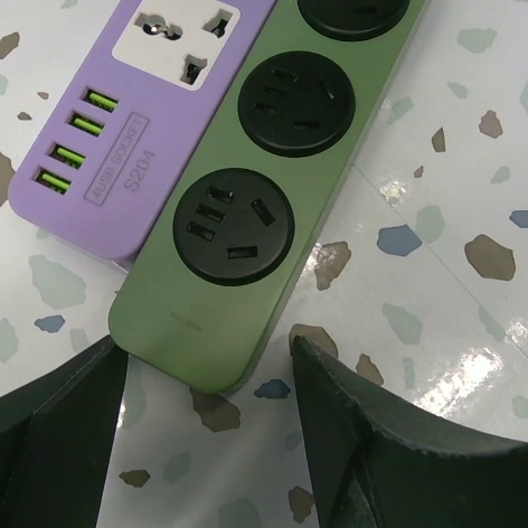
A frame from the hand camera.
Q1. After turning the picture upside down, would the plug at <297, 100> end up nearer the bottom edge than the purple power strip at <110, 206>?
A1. yes

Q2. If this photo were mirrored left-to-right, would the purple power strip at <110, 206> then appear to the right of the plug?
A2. yes

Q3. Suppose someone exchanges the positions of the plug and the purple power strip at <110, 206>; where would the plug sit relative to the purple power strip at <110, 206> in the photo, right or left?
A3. left

